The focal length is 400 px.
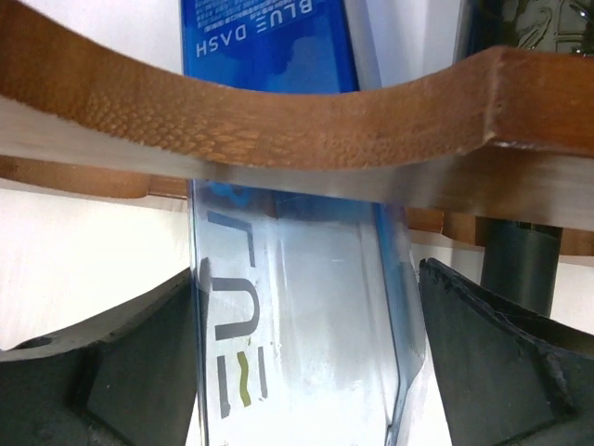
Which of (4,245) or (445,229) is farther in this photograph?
(4,245)

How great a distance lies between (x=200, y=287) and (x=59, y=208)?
0.456 ft

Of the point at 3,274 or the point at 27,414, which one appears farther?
the point at 3,274

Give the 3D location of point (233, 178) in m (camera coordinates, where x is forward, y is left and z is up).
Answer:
(0.083, 0.013, 0.009)

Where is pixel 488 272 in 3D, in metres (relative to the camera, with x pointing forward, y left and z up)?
(0.160, -0.079, -0.020)

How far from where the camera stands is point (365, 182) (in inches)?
2.90

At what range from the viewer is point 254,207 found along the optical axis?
11.4 centimetres

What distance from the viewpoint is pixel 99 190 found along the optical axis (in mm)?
193

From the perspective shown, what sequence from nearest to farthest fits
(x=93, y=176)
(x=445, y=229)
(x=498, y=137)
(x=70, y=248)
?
(x=498, y=137)
(x=445, y=229)
(x=93, y=176)
(x=70, y=248)

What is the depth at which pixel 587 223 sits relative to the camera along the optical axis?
0.08m

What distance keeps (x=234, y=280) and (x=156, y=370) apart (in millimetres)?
30

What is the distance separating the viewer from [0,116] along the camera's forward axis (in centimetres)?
6.9

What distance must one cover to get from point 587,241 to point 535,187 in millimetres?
129

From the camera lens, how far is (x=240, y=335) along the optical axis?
11.1 cm

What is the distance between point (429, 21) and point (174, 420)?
8.58 inches

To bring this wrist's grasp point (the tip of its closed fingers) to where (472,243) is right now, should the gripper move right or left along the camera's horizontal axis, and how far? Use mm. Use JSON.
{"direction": "right", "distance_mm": 70}

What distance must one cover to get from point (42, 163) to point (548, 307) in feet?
0.74

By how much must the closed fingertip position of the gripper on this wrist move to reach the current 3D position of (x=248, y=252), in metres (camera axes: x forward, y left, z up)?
(-0.036, 0.021, 0.009)

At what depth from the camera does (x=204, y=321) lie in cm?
11.8

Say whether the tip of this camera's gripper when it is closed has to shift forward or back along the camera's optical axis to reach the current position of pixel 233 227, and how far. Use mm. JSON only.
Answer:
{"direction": "back", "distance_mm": 33}

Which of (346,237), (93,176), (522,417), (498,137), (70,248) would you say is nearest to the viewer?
(498,137)

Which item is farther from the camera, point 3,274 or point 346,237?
point 3,274

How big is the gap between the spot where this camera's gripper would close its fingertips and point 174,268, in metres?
0.09

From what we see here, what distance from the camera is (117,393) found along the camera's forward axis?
0.08m

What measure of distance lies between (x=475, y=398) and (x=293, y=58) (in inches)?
4.04

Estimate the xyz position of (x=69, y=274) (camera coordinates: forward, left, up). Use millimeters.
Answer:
(212, 116, -26)

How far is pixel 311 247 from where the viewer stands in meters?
0.10
